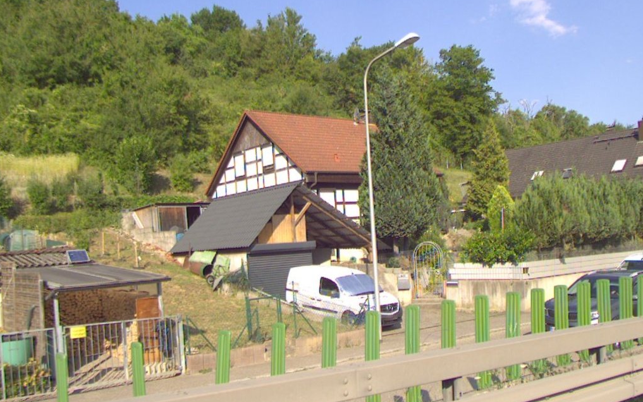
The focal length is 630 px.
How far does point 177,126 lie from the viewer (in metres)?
50.8

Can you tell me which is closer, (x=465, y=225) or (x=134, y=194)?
(x=134, y=194)

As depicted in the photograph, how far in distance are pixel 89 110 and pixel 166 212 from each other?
1897 cm

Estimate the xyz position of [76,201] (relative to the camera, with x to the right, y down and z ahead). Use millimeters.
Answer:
(-12881, 68, 32713)

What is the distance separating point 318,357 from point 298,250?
920 cm

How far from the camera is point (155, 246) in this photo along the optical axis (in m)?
27.6

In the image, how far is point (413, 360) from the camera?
13.9 m

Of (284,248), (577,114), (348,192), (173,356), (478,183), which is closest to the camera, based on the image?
(173,356)

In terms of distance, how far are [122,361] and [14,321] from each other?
254cm

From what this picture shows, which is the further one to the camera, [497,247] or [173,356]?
[497,247]

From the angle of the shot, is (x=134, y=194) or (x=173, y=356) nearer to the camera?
(x=173, y=356)

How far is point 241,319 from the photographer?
57.7 ft

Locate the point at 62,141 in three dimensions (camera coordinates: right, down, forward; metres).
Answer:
(-17.68, -3.90, 42.78)

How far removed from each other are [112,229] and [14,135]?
14398mm

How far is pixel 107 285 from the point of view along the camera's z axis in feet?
43.1

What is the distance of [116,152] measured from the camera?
1563 inches

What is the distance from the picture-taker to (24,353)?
1240cm

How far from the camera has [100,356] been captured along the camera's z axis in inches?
583

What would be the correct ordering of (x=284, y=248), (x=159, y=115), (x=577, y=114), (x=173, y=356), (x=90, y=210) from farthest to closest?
(x=577, y=114)
(x=159, y=115)
(x=90, y=210)
(x=284, y=248)
(x=173, y=356)

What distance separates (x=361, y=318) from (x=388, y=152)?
9.37 metres

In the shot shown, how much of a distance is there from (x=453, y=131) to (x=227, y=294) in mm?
55291

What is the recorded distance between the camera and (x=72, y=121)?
43.8 metres

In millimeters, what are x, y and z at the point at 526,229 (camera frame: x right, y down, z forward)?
(7454, 1016, 22999)
